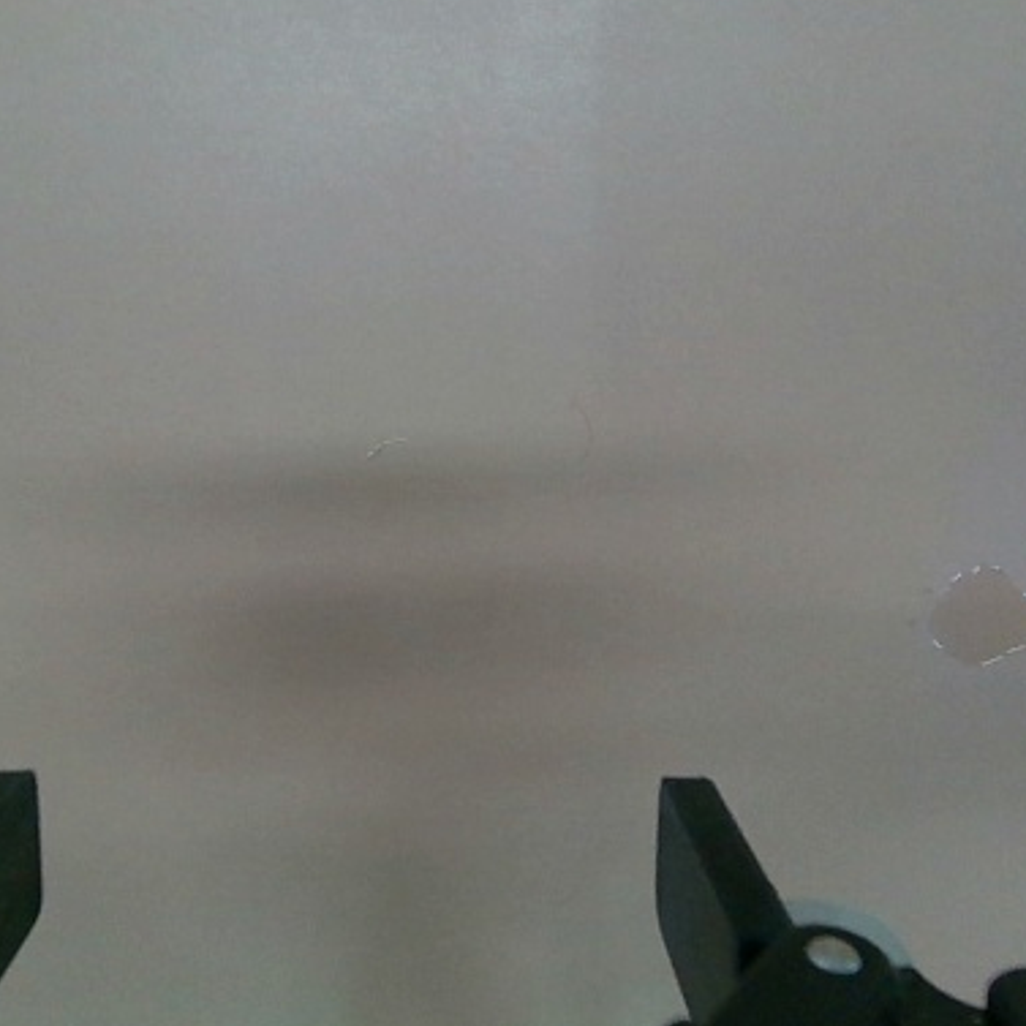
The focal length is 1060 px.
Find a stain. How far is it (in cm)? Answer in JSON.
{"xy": [989, 621], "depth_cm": 59.4}
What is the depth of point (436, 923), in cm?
62.8
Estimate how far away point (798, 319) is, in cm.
56.8
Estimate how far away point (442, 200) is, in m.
0.560
